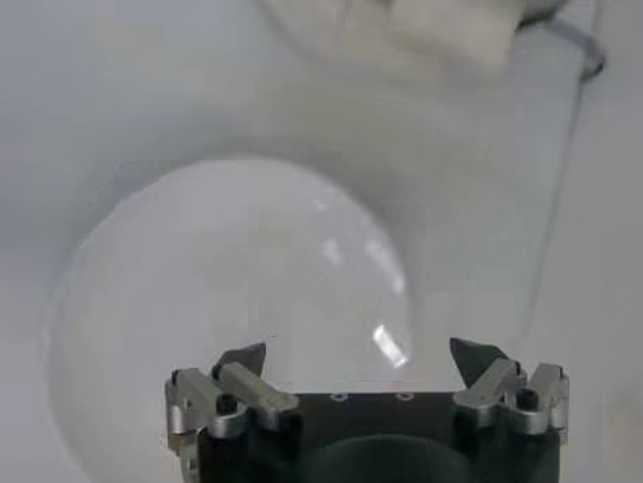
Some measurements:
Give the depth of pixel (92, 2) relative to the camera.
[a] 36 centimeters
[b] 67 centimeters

[a]

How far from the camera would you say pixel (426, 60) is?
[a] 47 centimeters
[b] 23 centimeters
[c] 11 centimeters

[a]

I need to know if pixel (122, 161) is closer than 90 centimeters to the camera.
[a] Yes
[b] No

[a]

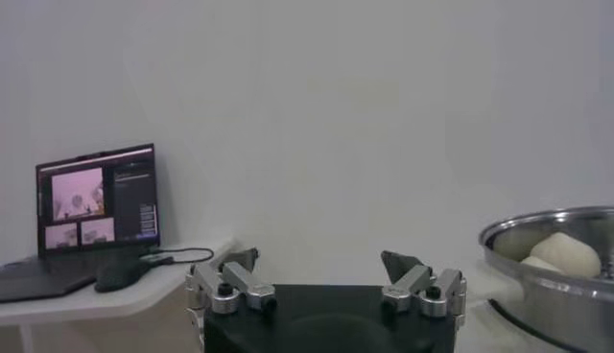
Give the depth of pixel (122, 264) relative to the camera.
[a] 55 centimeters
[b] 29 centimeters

[a]

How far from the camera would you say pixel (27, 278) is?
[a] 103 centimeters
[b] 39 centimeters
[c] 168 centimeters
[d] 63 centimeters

[d]

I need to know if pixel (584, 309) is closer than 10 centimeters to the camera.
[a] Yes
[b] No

[b]

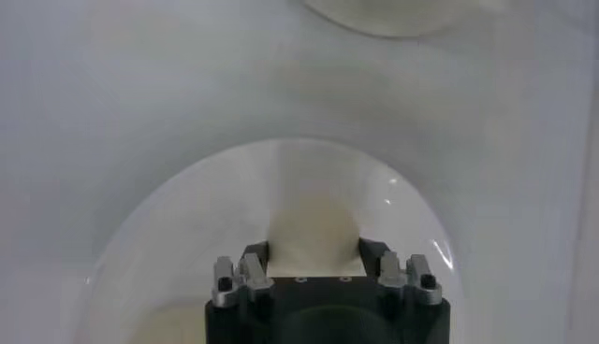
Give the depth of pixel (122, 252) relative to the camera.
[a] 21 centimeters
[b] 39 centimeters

[a]

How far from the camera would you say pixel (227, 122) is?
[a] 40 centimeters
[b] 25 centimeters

[b]

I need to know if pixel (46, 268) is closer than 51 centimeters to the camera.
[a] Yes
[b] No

[a]

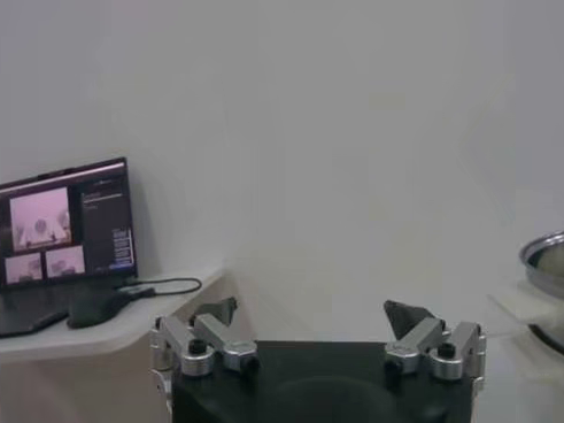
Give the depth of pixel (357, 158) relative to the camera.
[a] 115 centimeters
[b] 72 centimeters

[b]

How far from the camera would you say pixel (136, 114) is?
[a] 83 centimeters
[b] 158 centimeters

[a]

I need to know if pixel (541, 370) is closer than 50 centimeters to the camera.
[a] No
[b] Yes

[b]

